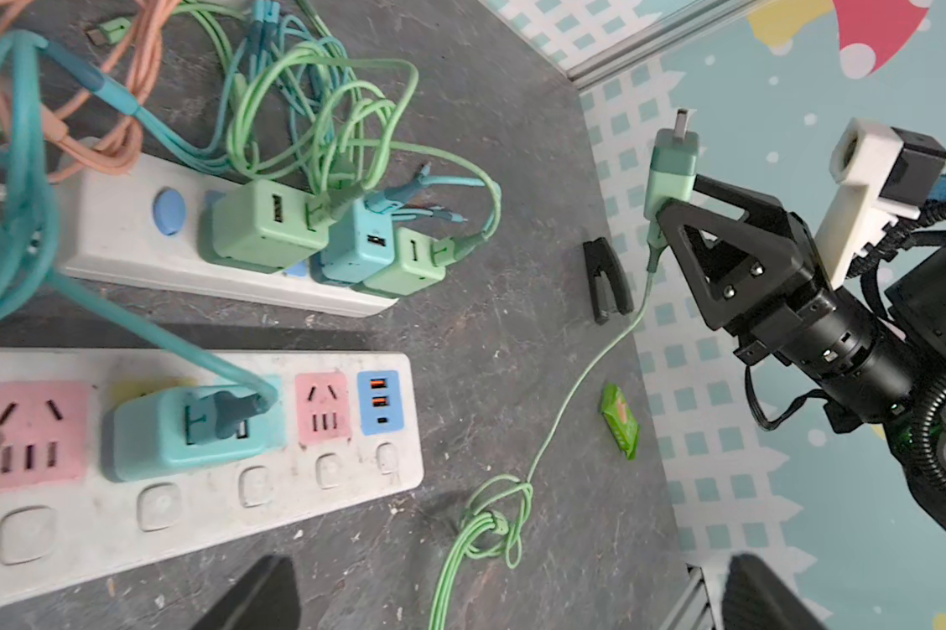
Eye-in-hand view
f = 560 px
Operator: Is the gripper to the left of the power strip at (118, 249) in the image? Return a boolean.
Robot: False
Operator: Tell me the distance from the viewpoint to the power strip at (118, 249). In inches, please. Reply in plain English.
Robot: It's 9.2 inches away.
